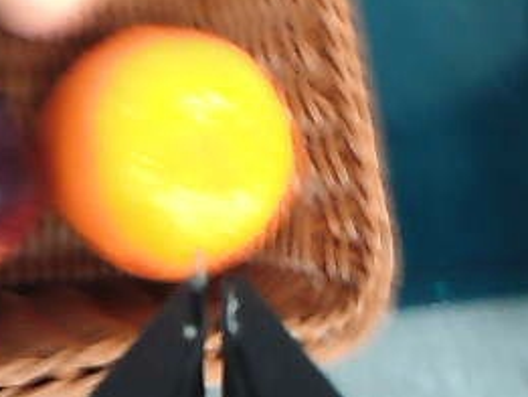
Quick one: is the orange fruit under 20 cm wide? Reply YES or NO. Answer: YES
